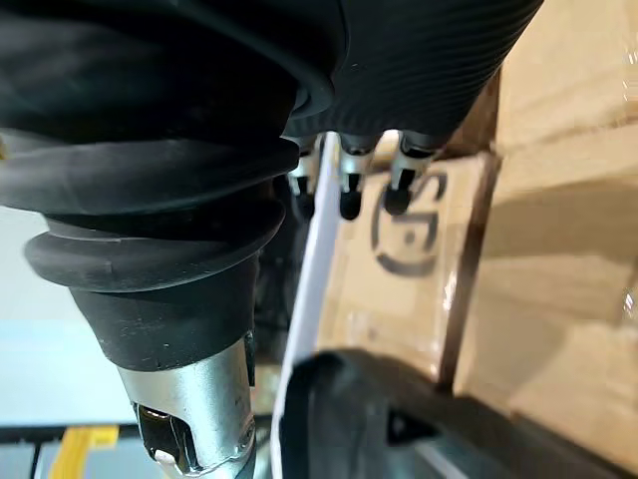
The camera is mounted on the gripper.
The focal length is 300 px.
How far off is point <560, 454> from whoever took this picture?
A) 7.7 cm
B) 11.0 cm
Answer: B
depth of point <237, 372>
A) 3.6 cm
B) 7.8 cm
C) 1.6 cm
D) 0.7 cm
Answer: B
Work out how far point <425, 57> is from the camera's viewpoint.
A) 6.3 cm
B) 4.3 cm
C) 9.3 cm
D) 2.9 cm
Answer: A
